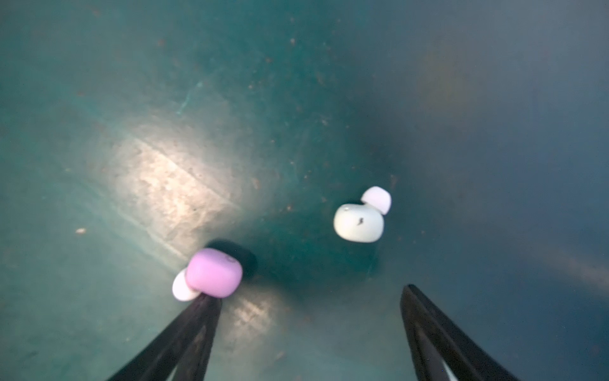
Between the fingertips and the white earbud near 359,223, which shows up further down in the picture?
the fingertips
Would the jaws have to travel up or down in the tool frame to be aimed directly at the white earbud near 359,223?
up
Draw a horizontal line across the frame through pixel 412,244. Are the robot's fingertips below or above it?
below
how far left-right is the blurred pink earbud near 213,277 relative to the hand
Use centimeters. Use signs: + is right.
-4.1
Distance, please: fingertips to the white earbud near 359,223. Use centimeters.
3.8
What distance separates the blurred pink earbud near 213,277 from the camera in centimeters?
8.5
